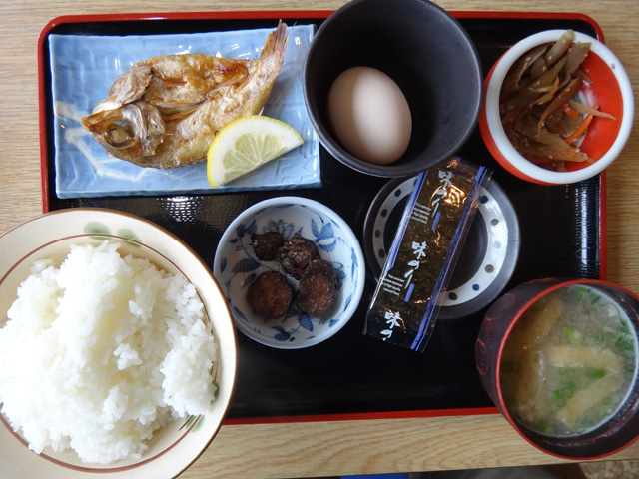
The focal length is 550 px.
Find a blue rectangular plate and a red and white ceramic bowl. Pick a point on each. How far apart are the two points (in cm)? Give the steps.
Blue rectangular plate: at (122, 53), depth ≈ 36.2 cm
Red and white ceramic bowl: at (593, 94), depth ≈ 35.8 cm
Difference in the image plane ≈ 30.7 cm
Depth difference = 36.2 - 35.8 = 0.4 cm
Straight-line distance = √(difference in the image plane² + depth difference²) = √(30.7² + 0.4²) = 30.7 cm
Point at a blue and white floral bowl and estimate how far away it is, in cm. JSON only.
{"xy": [249, 268], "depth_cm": 37.1}
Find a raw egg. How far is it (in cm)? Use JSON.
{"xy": [369, 115], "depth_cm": 33.2}
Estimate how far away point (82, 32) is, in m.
0.366
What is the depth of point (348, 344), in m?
0.371
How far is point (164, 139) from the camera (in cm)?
35.3
